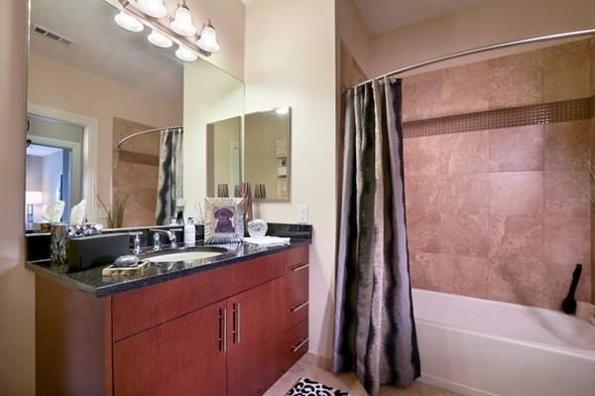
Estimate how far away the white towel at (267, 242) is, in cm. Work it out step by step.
Opposite edges: (243, 240), (290, 240)
True span ≈ 30.8 cm
Span in the image = 290 - 243 = 47 px
Focal length ≈ 260 px
Distance from the camera = focal length · true span / span in the image = 260 · 30.8 / 47 = 170.4 cm
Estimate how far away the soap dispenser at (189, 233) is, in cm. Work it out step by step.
Opposite edges: (190, 217), (190, 245)
True span ≈ 18.5 cm
Span in the image = 245 - 217 = 28 px
Distance from the camera = focal length · true span / span in the image = 260 · 18.5 / 28 = 171.8 cm
